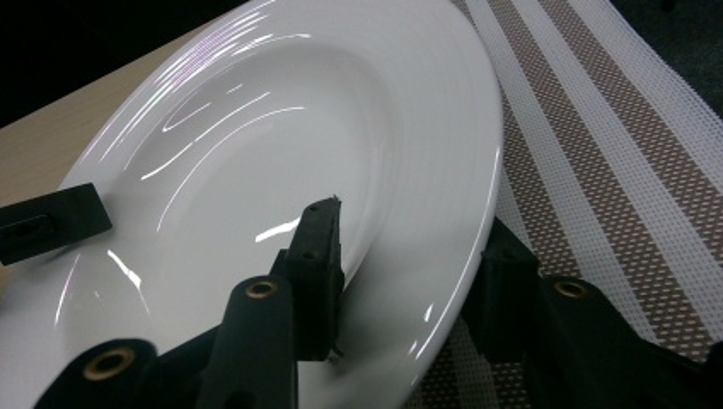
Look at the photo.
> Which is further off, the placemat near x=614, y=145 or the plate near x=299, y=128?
The plate.
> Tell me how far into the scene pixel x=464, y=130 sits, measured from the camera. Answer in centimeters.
About 8.6 centimeters.
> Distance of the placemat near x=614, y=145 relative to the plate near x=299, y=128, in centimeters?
About 13.2 centimeters.
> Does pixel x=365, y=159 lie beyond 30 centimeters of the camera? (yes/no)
No.
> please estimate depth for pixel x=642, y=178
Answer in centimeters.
About 12.9 centimeters.
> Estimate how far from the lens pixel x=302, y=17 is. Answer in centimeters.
About 17.5 centimeters.
